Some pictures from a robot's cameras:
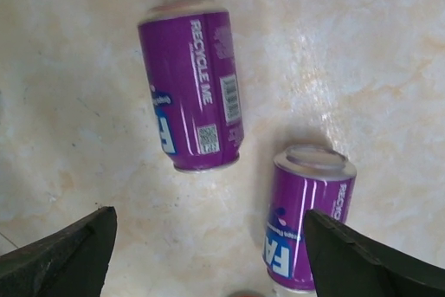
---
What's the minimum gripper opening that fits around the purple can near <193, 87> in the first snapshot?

6.1 centimeters.

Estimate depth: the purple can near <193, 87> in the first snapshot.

22.3 centimeters.

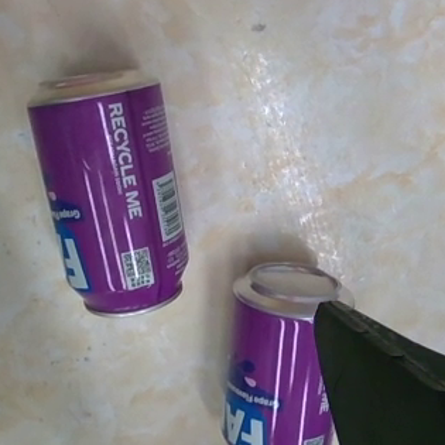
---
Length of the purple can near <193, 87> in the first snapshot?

11.3 centimeters.

